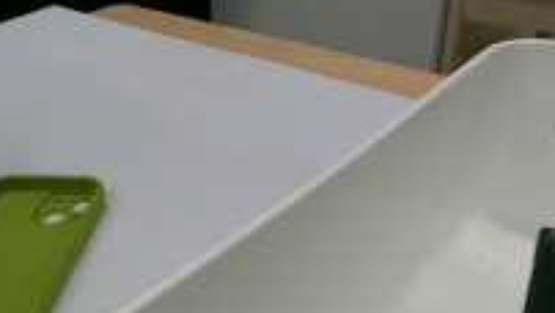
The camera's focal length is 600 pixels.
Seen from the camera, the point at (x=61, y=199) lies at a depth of 342 millimeters.
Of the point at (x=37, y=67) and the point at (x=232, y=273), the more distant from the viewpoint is the point at (x=37, y=67).
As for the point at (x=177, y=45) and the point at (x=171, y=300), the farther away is the point at (x=177, y=45).
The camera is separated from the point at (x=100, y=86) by 495 millimeters.
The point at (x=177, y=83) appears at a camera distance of 496 millimeters.
